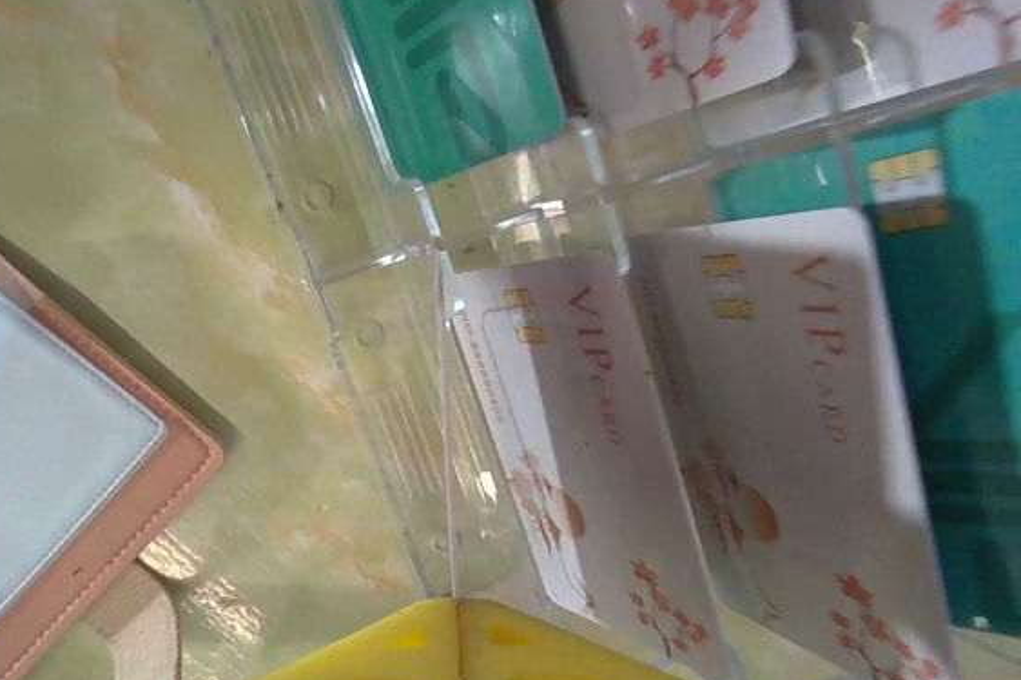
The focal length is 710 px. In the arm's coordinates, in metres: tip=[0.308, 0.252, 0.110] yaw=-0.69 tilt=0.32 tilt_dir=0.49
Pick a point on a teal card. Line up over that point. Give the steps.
Teal card: pixel (441, 29)
Going straight down, the gripper lands at: (409, 441)
Error right in the image ≈ 0.004 m
Error up in the image ≈ 0.089 m
Image right, in the arm's axes = (cos(yaw), sin(yaw)) = (cos(-0.69), sin(-0.69)) = (0.771, -0.637)
Image up, in the arm's axes = (-sin(yaw), cos(yaw)) = (0.637, 0.771)
Move = error right × image right + error up × image up = 0.004 × (0.771, -0.637) + 0.089 × (0.637, 0.771) = (0.060, 0.066) m
New position = tip + move = (0.308, 0.252) + (0.060, 0.066) = (0.368, 0.318) m
Length of the move = √(0.060² + 0.066²) = 0.089 m
Already lined up (within 0.02 m)? 0.089 ≥ 0.02, so no
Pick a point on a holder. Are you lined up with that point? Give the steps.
Holder: pixel (26, 463)
Going straight down, the gripper lands at: (409, 441)
Error right in the image ≈ -0.097 m
Error up in the image ≈ 0.001 m
Image right, in the arm's axes = (cos(yaw), sin(yaw)) = (cos(-0.69), sin(-0.69)) = (0.771, -0.637)
Image up, in the arm's axes = (-sin(yaw), cos(yaw)) = (0.637, 0.771)
Move = error right × image right + error up × image up = -0.097 × (0.771, -0.637) + 0.001 × (0.637, 0.771) = (-0.074, 0.063) m
New position = tip + move = (0.308, 0.252) + (-0.074, 0.063) = (0.234, 0.315) m
Length of the move = √((-0.074)² + 0.063²) = 0.097 m
Lined up (within 0.02 m)? 0.097 ≥ 0.02, so no
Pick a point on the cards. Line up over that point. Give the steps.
Cards: pixel (802, 392)
Going straight down, the gripper lands at: (409, 441)
Error right in the image ≈ 0.059 m
Error up in the image ≈ 0.026 m
Image right, in the arm's axes = (cos(yaw), sin(yaw)) = (cos(-0.69), sin(-0.69)) = (0.771, -0.637)
Image up, in the arm's axes = (-sin(yaw), cos(yaw)) = (0.637, 0.771)
Move = error right × image right + error up × image up = 0.059 × (0.771, -0.637) + 0.026 × (0.637, 0.771) = (0.062, -0.018) m
New position = tip + move = (0.308, 0.252) + (0.062, -0.018) = (0.370, 0.234) m
Length of the move = √(0.062² + (-0.018)²) = 0.065 m
Already lined up (within 0.02 m)? 0.065 ≥ 0.02, so no
